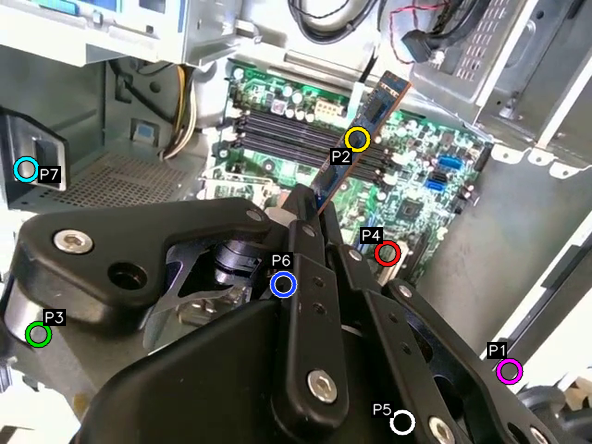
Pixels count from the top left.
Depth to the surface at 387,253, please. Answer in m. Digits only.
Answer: 0.392
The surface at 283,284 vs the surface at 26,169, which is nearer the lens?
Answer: surface at 283,284
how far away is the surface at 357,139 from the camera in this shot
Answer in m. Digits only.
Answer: 0.142
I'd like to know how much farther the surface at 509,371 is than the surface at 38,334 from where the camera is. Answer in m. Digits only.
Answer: 0.184
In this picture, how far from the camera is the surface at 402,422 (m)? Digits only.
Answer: 0.064
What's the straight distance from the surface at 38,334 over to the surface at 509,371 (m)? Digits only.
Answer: 0.282
